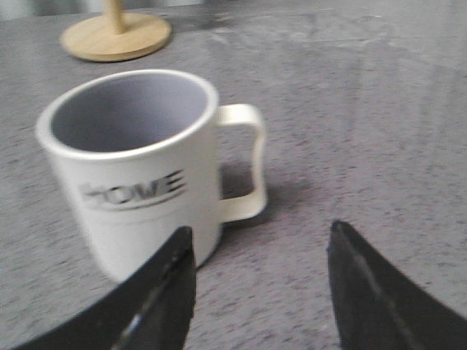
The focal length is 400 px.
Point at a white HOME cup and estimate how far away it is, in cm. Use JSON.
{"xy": [128, 137], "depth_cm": 24.4}
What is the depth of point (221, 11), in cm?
59.1
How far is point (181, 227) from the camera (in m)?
0.112
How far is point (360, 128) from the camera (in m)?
0.347
